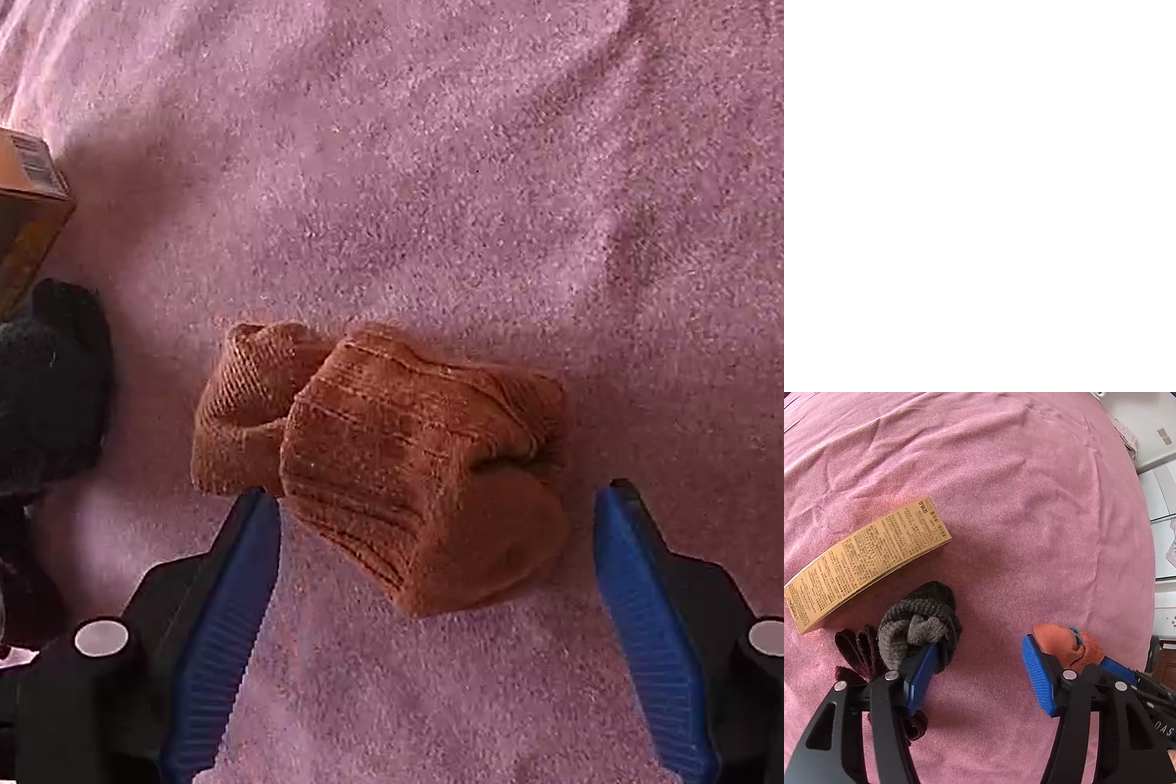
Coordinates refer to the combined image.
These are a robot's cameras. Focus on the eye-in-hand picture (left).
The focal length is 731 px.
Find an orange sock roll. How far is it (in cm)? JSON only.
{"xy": [403, 453], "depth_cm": 11.9}
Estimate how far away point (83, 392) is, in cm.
20.0
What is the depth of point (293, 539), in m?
0.17
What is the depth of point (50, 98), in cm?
23.5
